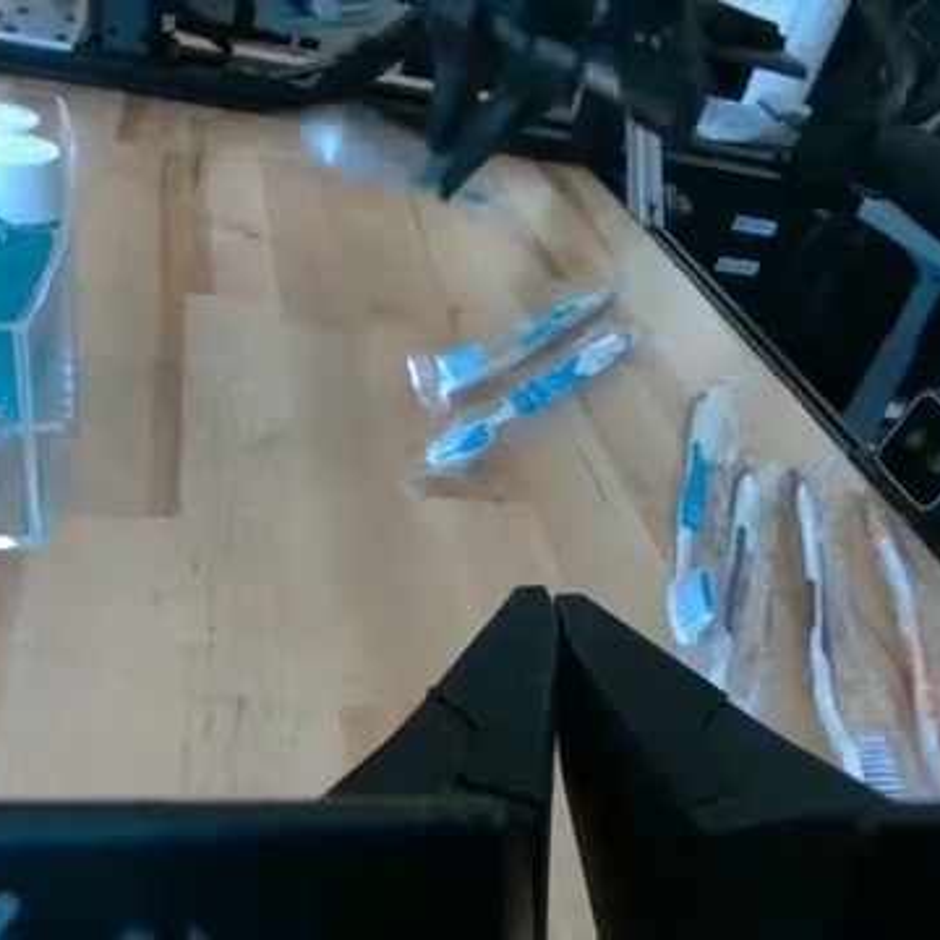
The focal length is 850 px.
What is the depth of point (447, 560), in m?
0.30
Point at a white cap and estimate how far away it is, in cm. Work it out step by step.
Location: (24, 184)
Edges: (22, 134), (22, 223)
Size in pixels = 223 - 134 = 89 px
Physical size ≈ 2.8 cm
Depth = focal length × physical size / size in pixels = 850 × 2.8 / 89 = 26.7 cm
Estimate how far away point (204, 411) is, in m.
0.33
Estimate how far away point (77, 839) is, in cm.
3.5
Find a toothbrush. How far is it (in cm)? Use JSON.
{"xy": [463, 442], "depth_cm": 35.7}
